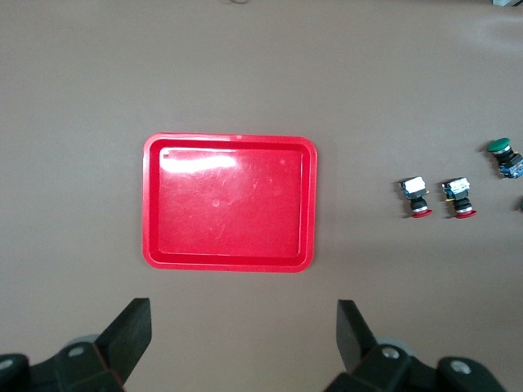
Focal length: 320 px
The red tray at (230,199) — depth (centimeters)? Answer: 63.9 centimeters
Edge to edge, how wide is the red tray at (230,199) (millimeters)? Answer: 332 millimeters
